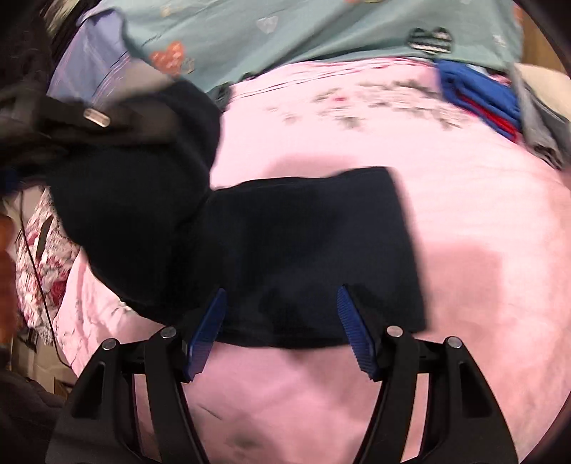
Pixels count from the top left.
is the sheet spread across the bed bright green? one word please pink
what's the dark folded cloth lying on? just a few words on the pink sheet
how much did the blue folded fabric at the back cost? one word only unknown
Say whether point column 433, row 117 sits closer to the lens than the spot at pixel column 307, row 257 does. no
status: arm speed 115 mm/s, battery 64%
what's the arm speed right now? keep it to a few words 115 mm/s
